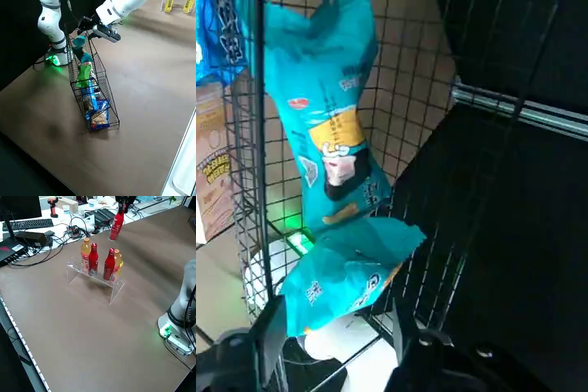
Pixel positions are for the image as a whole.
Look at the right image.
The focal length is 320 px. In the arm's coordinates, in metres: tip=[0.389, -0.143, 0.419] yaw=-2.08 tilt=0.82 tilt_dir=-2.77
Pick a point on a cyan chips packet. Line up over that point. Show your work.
Cyan chips packet: pixel (346, 270)
Spot straight below the gripper: (199, 156)
Gap right in the picture ≈ 0.011 m
Gap up in the picture ≈ 0.011 m (as if seen from straight overhead; perspective puts the point's pixel below the landing spot)
Picture right, in the arm's axes = (cos(yaw), sin(yaw)) = (cos(-2.08), sin(-2.08)) = (-0.487, -0.873)
Picture up, in the arm's axes = (-sin(yaw), cos(yaw)) = (0.873, -0.487)
Move = gap right × picture right + gap up × picture up = 0.011 × (-0.487, -0.873) + 0.011 × (0.873, -0.487) = (0.004, -0.015) m
Target = tip + move = (0.389, -0.143) + (0.004, -0.015) = (0.393, -0.158) m
Length of the move = √(0.004² + (-0.015)²) = 0.016 m
Lined up already (within 0.02 m)? 0.016 < 0.02, so yes
